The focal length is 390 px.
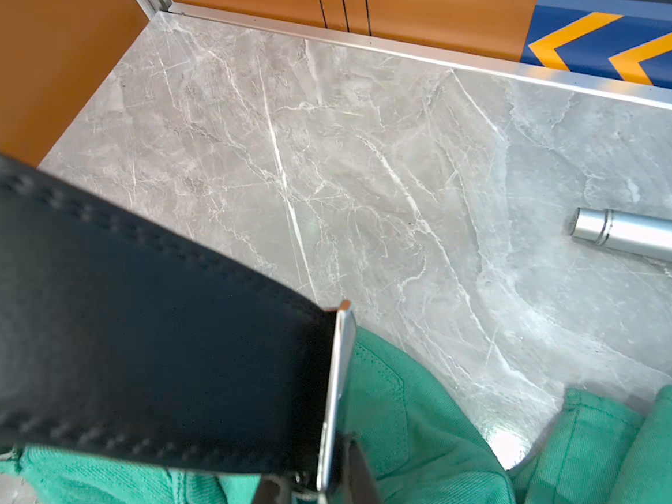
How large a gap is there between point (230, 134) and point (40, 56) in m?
0.333

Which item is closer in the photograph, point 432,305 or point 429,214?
point 432,305

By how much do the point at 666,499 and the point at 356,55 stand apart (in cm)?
49.9

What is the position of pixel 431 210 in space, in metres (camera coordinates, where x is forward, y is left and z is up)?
(0.413, -0.099, 0.042)

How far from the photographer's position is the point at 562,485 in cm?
28.7

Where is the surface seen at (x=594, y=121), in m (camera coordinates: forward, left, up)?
(0.416, -0.269, 0.128)

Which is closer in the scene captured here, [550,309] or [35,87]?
[550,309]

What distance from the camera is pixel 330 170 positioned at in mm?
455

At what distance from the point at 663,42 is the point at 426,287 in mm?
334

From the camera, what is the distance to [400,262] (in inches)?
15.66

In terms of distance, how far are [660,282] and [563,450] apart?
165 millimetres

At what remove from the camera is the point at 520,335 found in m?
0.353

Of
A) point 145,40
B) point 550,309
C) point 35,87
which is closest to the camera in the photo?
point 550,309

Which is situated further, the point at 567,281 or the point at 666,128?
the point at 666,128

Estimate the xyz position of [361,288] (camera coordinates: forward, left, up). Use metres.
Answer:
(0.396, -0.024, -0.033)

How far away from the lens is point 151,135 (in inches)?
21.10

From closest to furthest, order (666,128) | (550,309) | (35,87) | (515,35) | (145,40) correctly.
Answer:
(550,309) < (666,128) < (515,35) < (35,87) < (145,40)

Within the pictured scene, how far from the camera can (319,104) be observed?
497mm

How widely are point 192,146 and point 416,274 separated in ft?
1.100

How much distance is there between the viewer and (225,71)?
55.5 centimetres

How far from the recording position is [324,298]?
1.307 ft

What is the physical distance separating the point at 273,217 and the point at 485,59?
315 mm

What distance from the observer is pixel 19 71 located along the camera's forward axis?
53.6 centimetres
